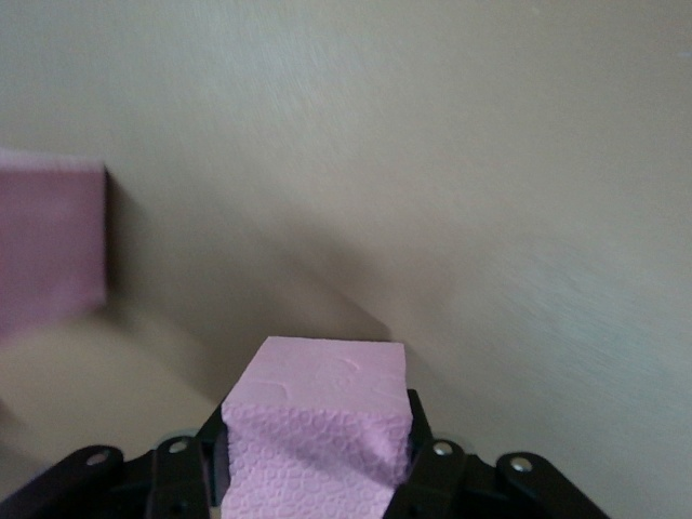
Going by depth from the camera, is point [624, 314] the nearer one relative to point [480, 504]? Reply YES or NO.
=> NO.
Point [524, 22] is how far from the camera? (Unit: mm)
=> 162 mm.
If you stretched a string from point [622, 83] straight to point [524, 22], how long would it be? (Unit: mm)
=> 46 mm.
